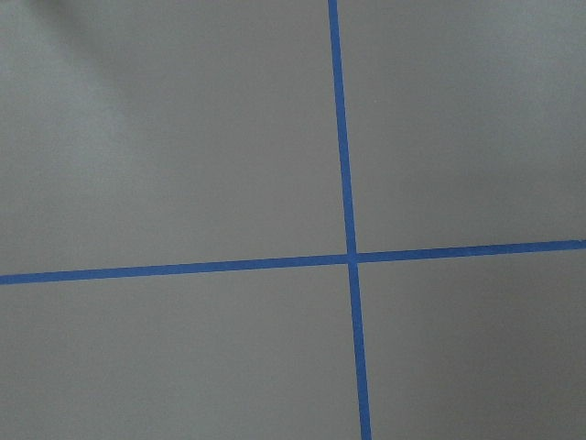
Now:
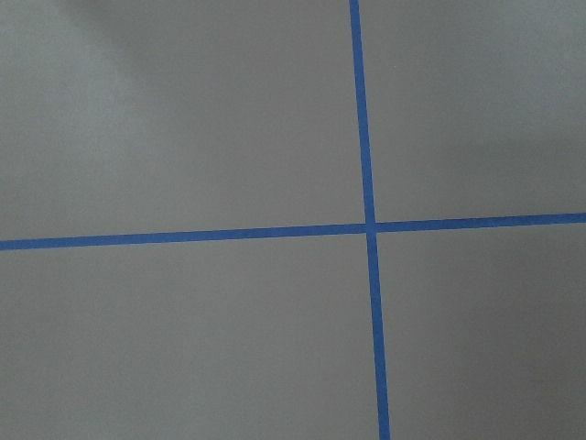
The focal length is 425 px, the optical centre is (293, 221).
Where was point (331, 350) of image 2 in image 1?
[316, 377]
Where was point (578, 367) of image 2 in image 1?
[550, 390]
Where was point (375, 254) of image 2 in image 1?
[357, 283]
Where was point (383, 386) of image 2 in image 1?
[365, 410]
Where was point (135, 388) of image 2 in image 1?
[129, 415]
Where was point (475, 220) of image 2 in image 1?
[452, 250]
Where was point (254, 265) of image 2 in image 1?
[241, 295]
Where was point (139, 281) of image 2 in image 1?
[132, 312]
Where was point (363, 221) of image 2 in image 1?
[344, 252]
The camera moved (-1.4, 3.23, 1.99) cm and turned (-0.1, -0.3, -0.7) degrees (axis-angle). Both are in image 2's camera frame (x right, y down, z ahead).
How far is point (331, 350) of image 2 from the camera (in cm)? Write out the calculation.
Same point in image 1: (316, 377)
Lens distortion: small
Corrected for the turn = (316, 377) rotated by (0.1, 0.3, 0.7) degrees = (316, 376)
Parallax in y = 376 − 350 = 26 px
Pixels from centre = 376 − 221 = 155 px
Depth = (focal length × move down − pixels from centre × move ahead) ÷ parallax = (425 × 3.23 − 155 × 1.99) ÷ 26 = (1372.75 − 308.45) ÷ 26 = 1064.3 ÷ 26 = 40.9 cm
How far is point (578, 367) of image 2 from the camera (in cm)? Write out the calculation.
Same point in image 1: (550, 390)
Lens distortion: small
Corrected for the turn = (550, 390) rotated by (0.1, 0.3, 0.7) degrees = (551, 393)
Parallax in x = 551 − 578 = -27 px
Pixels from centre = 551 − 293 = 258 px
Depth = (focal length × move right − pixels from centre × move ahead) ÷ parallax = (425 × (-1.4) − 258 × 1.99) ÷ (-27) = (-595 − 513.42) ÷ (-27) = -1108.42 ÷ (-27) = 41.1 cm
